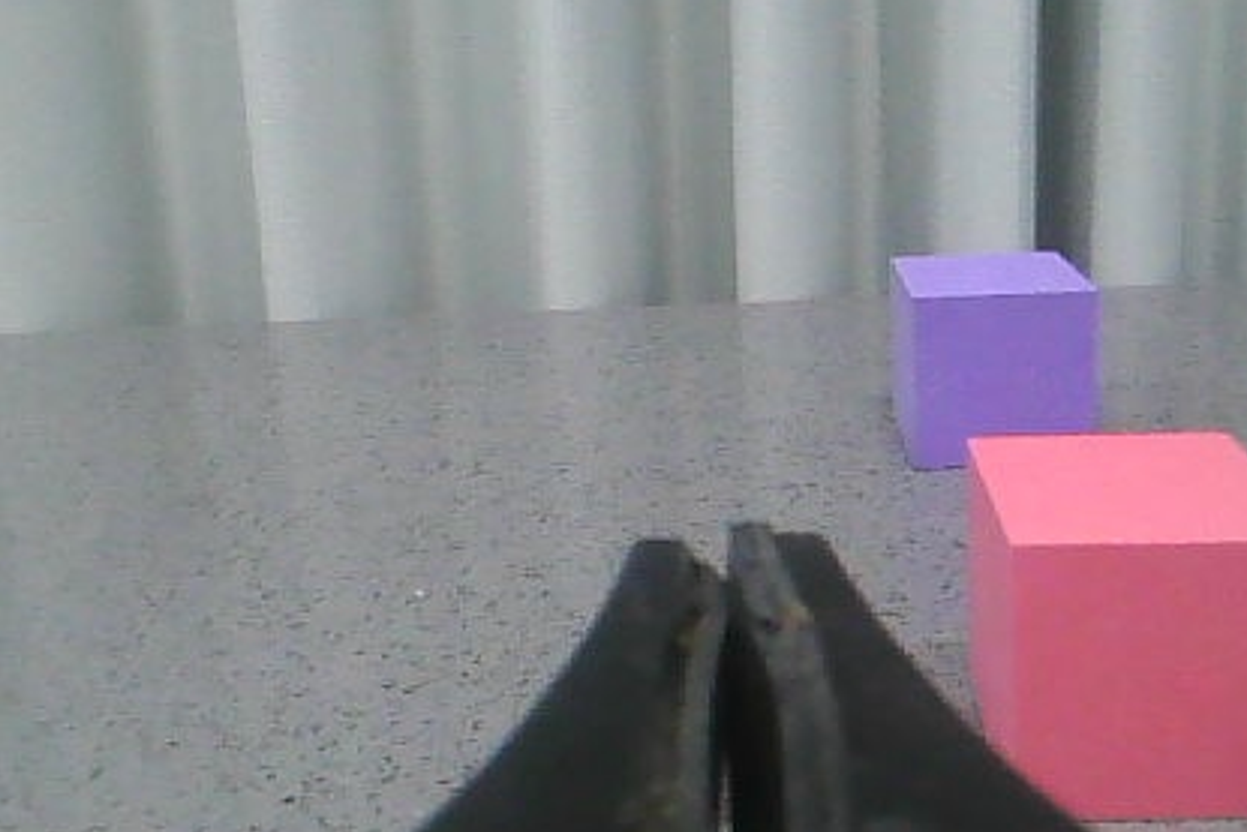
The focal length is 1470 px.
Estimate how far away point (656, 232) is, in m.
0.750
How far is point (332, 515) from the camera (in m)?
0.478
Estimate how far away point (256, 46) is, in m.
0.696
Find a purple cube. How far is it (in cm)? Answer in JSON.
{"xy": [996, 334], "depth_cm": 48.3}
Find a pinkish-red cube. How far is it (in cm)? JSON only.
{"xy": [1149, 575], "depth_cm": 28.7}
